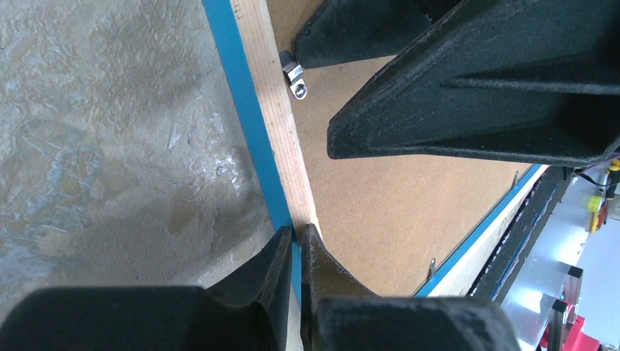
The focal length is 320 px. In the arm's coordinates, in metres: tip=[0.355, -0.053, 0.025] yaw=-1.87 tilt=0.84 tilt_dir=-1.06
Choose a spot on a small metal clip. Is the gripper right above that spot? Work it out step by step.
Small metal clip: pixel (291, 67)
Going straight down, the gripper lands at: (278, 220)
Offset right in the image ≈ 0.001 m
Offset up in the image ≈ 0.074 m
Image right, in the arm's axes = (cos(yaw), sin(yaw)) = (cos(-1.87), sin(-1.87)) = (-0.295, -0.956)
Image up, in the arm's axes = (-sin(yaw), cos(yaw)) = (0.956, -0.295)
Move = offset right × image right + offset up × image up = 0.001 × (-0.295, -0.956) + 0.074 × (0.956, -0.295) = (0.070, -0.023) m
New position = tip + move = (0.355, -0.053) + (0.070, -0.023) = (0.425, -0.076) m
Distance to move = √(0.070² + (-0.023)²) = 0.074 m
Lined up (within 0.02 m)? 0.074 ≥ 0.02, so no
